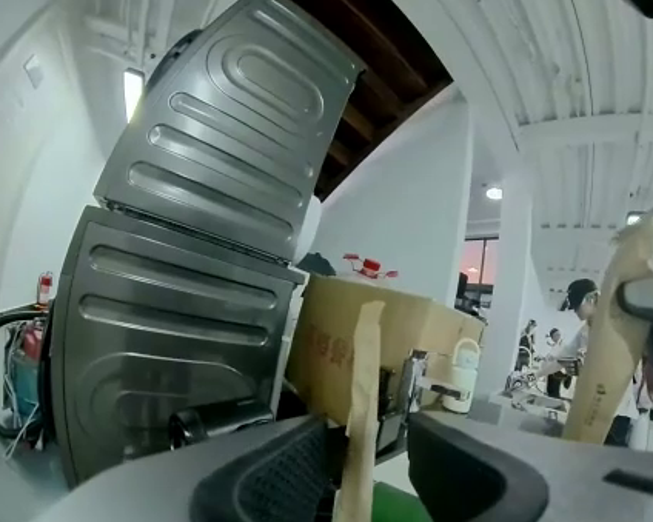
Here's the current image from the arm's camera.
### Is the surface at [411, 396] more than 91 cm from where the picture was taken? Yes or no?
No

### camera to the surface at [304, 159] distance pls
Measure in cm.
Approximately 64 cm

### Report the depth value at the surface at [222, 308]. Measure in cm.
Approximately 51 cm

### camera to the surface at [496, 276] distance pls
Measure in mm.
Approximately 1616 mm

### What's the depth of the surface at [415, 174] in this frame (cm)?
Approximately 150 cm

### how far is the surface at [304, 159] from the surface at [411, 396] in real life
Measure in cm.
Approximately 65 cm

